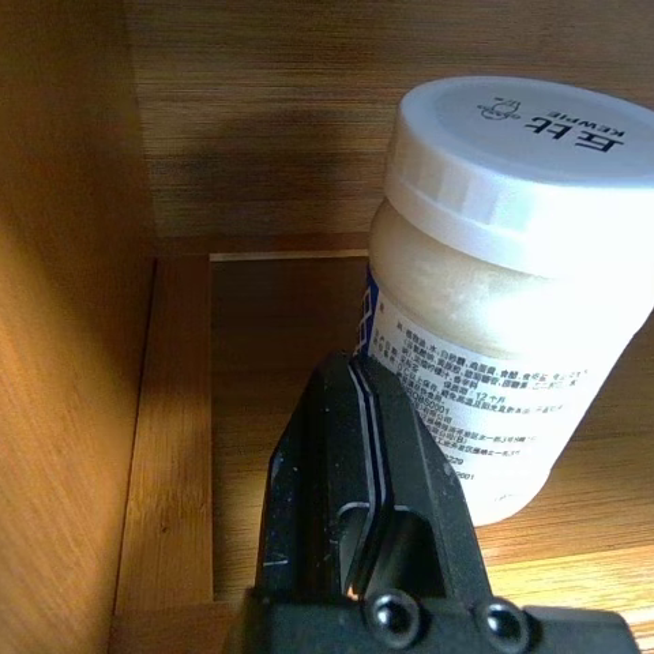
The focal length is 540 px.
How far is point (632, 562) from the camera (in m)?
0.135
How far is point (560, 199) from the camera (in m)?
0.072
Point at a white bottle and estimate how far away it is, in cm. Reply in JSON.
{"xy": [536, 211], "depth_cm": 7.3}
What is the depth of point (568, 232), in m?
0.074
